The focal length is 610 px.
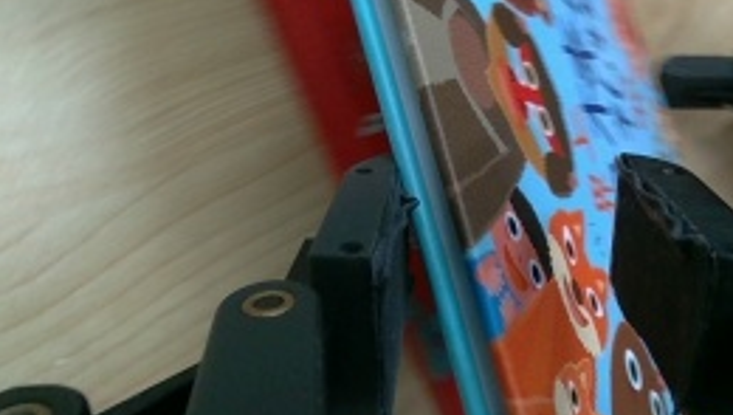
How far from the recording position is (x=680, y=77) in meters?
0.29

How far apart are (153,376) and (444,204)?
0.372 feet

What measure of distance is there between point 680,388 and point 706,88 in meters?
0.27

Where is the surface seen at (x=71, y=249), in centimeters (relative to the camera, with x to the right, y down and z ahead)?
(-7.8, 1.1, 17.8)

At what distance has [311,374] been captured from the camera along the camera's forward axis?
0.207 ft

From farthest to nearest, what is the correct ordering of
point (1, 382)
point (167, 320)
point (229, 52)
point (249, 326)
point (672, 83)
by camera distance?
point (672, 83) → point (229, 52) → point (167, 320) → point (1, 382) → point (249, 326)

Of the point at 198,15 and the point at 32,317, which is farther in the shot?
the point at 198,15

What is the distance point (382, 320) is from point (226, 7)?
0.529 feet

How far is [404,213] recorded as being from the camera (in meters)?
0.10

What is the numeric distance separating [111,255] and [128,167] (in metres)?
0.03

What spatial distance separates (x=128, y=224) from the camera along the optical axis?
0.610ft

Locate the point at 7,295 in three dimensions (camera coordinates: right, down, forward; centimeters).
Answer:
(-9.0, 2.2, 16.9)

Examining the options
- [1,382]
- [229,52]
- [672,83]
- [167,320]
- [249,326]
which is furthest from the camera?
[672,83]

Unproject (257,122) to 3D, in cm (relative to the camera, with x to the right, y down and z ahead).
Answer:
(-3.5, -2.8, 21.0)

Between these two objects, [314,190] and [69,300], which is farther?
[314,190]

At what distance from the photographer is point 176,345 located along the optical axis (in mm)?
186

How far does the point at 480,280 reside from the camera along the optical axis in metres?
0.11

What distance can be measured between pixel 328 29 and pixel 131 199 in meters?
0.09

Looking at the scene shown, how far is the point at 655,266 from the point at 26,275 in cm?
15.6

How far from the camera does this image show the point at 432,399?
0.22 meters

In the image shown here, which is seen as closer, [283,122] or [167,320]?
[167,320]

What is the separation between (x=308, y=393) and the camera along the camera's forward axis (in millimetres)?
61

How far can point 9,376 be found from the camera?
0.548 feet
